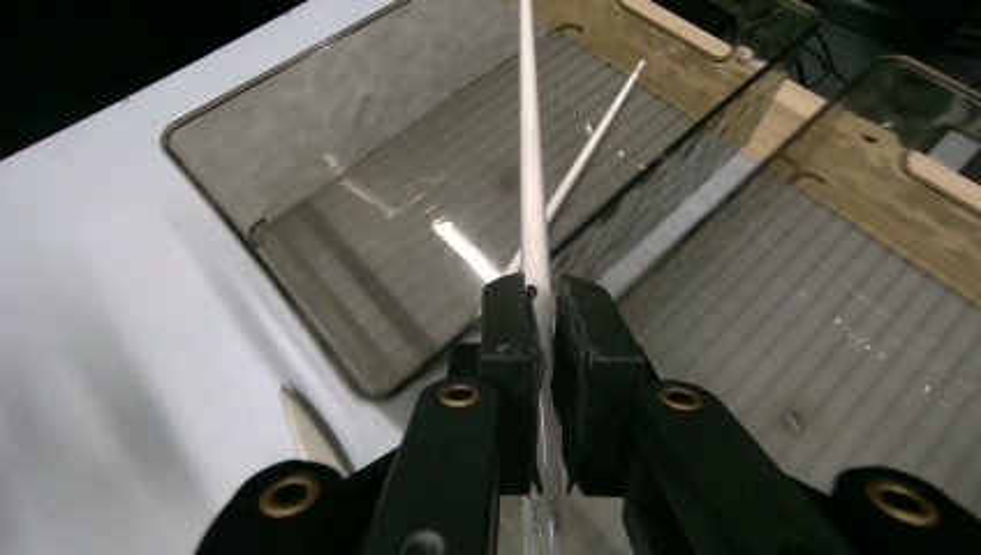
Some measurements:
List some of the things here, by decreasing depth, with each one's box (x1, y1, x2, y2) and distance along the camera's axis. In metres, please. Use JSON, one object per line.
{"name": "transparent gray plastic bin", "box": [164, 0, 817, 398], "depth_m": 0.291}
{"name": "transparent gray plastic bin", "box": [618, 58, 981, 513], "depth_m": 0.241}

